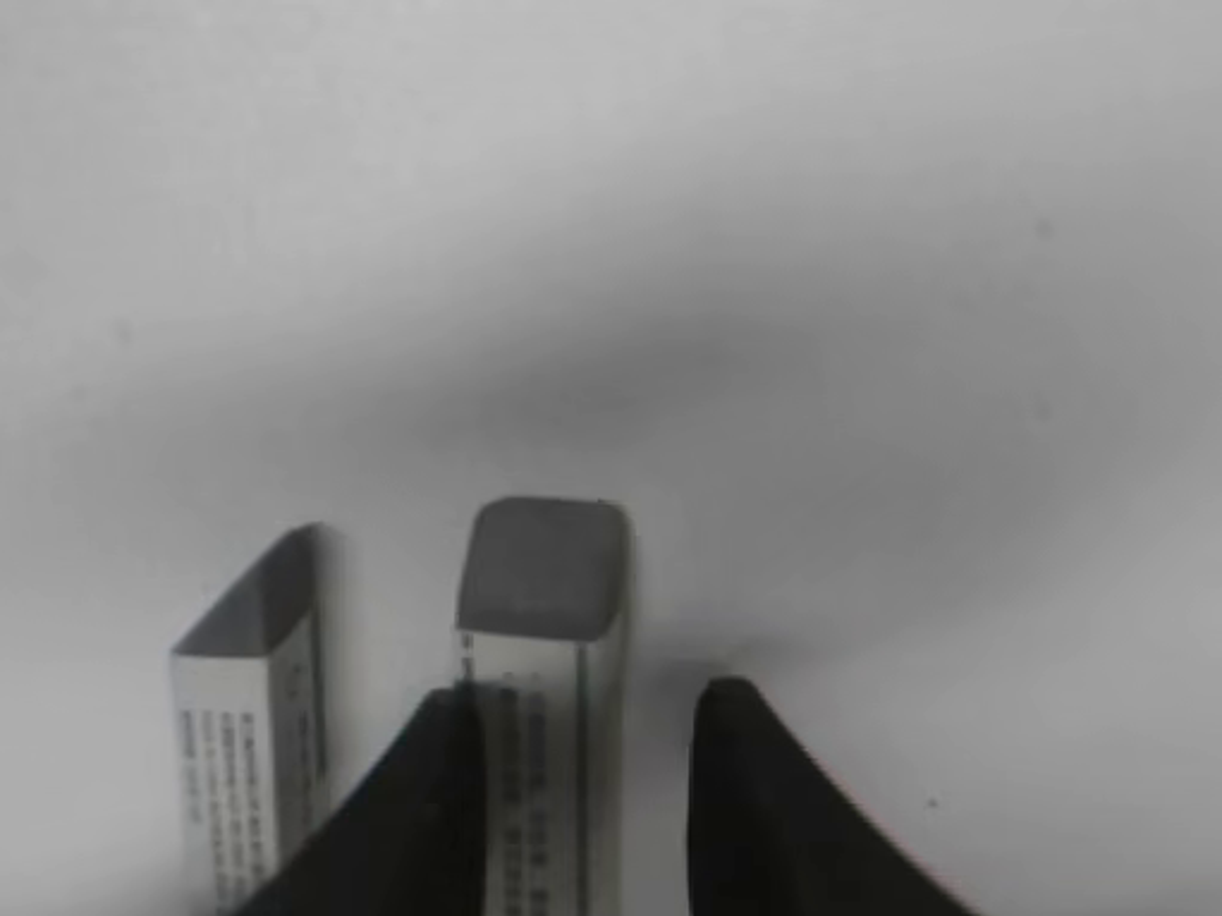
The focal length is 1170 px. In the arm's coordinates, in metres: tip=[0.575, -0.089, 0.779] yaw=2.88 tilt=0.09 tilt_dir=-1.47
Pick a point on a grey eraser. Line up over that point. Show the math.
Grey eraser: pixel (544, 792)
Where the gripper would land: (591, 775)
Gap right in the image ~ -0.005 m
Gap up in the image ~ -0.001 m
Image right, in the arm's axes = (cos(yaw), sin(yaw)) = (cos(2.88), sin(2.88)) = (-0.966, 0.259)
Image up, in the arm's axes = (-sin(yaw), cos(yaw)) = (-0.259, -0.966)
Move = gap right * image right + gap up * image up = -0.005 * (-0.966, 0.259) + (-0.001) * (-0.259, -0.966) = (0.005, 0.000) m
Goal = tip + move = (0.575, -0.089) + (0.005, 0.000) = (0.580, -0.089) m
Length of the move = sqrt(0.005**2 + 0.000**2) = 0.005 m
Already lined up (within 0.02 m)? 0.005 < 0.02, so yes
